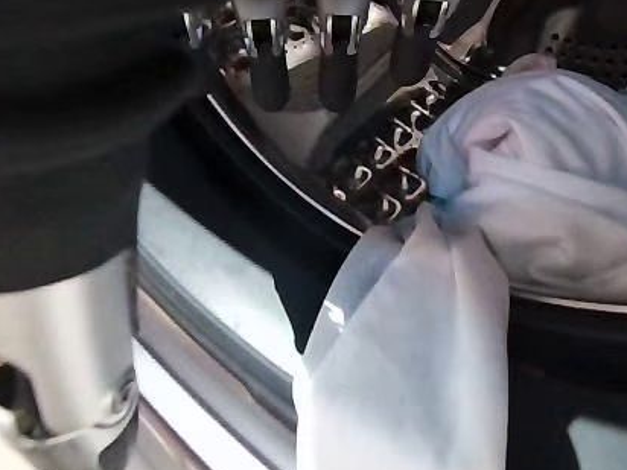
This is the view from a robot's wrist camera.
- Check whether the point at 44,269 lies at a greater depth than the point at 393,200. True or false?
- False.
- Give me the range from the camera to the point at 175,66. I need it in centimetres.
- 6.4 centimeters.
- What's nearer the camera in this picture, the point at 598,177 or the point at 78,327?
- The point at 78,327.
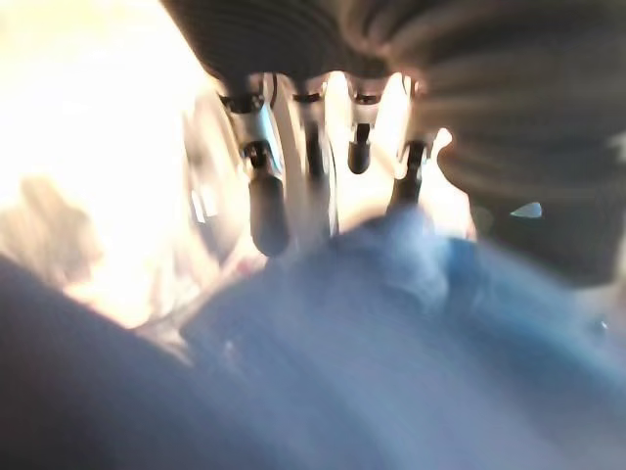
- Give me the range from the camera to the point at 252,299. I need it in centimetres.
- 7.3 centimeters.
